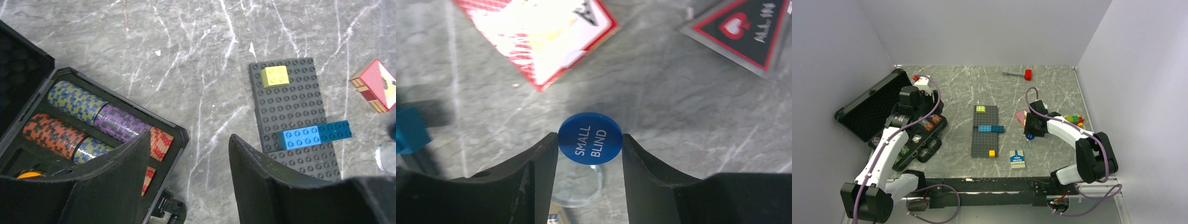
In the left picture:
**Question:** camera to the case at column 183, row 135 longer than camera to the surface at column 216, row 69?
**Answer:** No.

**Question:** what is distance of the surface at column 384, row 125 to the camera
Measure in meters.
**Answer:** 0.408 meters.

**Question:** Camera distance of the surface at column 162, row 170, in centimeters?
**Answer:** 27.8 centimeters.

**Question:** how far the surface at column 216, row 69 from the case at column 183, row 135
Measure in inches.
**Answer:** 5.8 inches.

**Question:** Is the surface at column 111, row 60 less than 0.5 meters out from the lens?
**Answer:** Yes.

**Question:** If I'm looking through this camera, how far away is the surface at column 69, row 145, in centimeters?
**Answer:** 25.0 centimeters.

